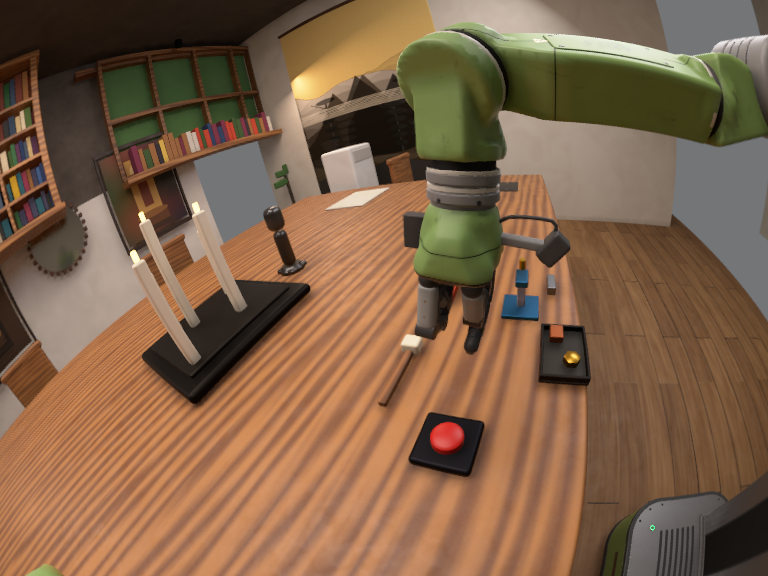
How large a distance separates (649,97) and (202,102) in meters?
4.30

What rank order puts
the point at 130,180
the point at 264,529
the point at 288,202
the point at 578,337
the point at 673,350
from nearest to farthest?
the point at 264,529 → the point at 578,337 → the point at 673,350 → the point at 130,180 → the point at 288,202

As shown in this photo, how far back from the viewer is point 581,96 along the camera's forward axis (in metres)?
0.13

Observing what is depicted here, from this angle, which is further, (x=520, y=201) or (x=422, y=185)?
(x=422, y=185)

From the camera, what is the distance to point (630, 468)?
707mm

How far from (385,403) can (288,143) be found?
427.5 centimetres

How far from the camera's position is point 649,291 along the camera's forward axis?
1.50 meters

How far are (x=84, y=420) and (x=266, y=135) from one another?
3941 mm

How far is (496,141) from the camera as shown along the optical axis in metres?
0.19

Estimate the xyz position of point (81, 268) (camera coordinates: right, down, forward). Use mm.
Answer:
(-3067, -198, 1800)

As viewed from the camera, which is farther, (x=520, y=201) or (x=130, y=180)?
(x=130, y=180)

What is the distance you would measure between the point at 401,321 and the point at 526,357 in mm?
317

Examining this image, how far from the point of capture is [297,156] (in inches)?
151.64

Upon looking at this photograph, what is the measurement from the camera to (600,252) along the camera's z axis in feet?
6.83

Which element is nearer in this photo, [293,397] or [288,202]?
[293,397]

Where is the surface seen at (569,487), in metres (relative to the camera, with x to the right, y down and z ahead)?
(0.263, 0.283, 0.285)

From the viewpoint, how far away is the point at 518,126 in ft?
8.22

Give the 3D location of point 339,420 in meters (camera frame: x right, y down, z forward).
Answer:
(-0.083, 0.246, 0.498)

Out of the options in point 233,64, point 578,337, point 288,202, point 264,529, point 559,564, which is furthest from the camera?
point 288,202

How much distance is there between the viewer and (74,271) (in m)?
1.73

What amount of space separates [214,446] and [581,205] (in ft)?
11.70

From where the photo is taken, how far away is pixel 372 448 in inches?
17.08

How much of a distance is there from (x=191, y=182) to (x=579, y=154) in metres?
4.51
